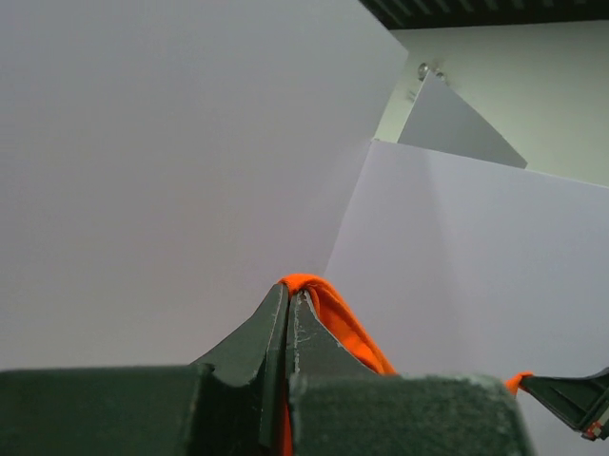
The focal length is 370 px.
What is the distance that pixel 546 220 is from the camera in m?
0.69

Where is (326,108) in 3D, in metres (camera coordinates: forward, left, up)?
(0.931, -0.041, 0.308)

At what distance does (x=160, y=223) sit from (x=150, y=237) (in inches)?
1.39

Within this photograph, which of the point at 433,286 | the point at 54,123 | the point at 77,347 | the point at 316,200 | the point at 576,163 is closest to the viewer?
the point at 54,123

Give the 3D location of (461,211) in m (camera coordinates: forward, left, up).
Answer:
(0.838, -0.341, 0.045)

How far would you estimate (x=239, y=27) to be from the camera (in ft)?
2.34

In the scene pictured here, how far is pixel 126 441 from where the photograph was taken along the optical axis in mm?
30

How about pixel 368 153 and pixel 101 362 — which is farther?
pixel 368 153

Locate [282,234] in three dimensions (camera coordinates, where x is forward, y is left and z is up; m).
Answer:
(0.998, 0.077, -0.008)

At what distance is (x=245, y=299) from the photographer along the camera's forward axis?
100.9cm

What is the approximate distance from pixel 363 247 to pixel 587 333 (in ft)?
1.85

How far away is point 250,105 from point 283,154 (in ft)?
0.48

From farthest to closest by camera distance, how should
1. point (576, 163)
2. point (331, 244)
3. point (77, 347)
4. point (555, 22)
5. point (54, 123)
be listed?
point (555, 22) > point (576, 163) > point (331, 244) > point (77, 347) > point (54, 123)

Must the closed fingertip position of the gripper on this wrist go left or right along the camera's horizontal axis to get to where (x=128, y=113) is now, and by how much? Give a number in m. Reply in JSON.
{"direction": "left", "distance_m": 0.313}

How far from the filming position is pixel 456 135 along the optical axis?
45.40 inches

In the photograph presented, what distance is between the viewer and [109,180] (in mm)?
672

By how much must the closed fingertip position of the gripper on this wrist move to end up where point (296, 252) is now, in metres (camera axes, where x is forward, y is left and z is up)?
(0.913, 0.033, -0.036)

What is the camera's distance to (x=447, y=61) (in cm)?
307.0

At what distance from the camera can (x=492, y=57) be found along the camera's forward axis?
9.221ft

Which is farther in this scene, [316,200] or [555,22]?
[555,22]

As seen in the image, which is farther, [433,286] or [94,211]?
[433,286]

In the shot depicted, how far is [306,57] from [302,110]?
0.12 metres

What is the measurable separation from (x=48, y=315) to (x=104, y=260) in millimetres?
138

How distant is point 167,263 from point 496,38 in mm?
3059

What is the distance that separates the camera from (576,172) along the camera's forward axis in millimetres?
2298

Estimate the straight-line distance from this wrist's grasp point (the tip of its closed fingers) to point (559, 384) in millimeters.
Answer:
520

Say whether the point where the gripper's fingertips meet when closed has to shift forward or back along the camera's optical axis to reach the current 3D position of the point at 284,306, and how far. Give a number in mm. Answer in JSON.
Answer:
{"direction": "back", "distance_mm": 32}
